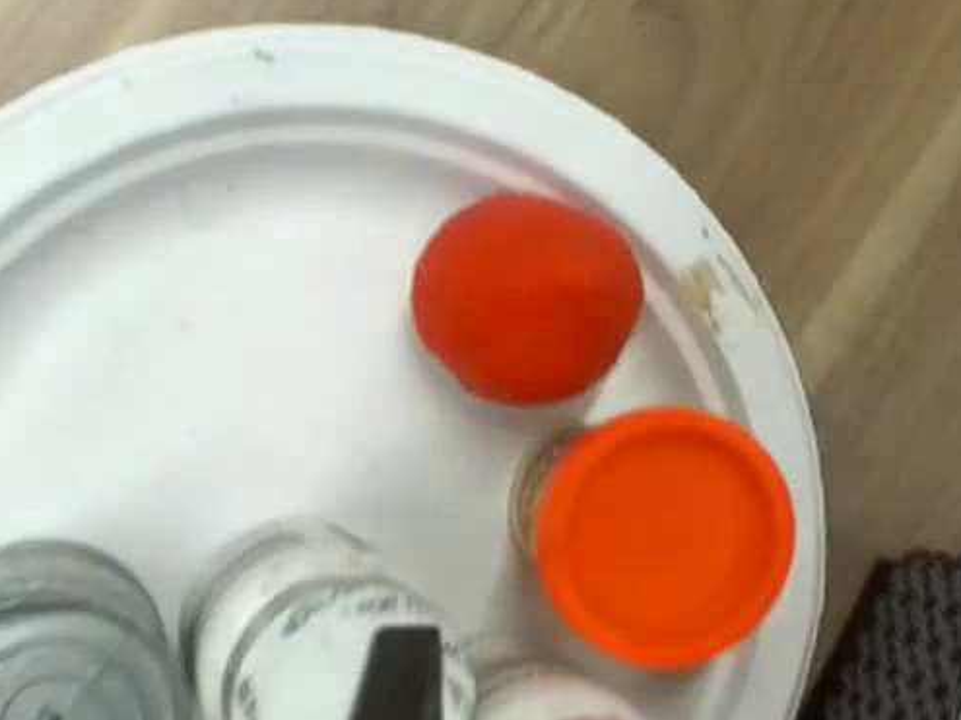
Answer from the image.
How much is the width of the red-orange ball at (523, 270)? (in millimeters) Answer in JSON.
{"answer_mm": 43}
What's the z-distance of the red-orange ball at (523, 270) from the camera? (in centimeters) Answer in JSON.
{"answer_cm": 26.7}
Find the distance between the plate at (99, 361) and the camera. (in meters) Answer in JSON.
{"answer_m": 0.287}
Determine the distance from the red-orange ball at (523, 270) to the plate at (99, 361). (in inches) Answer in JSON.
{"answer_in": 3.5}
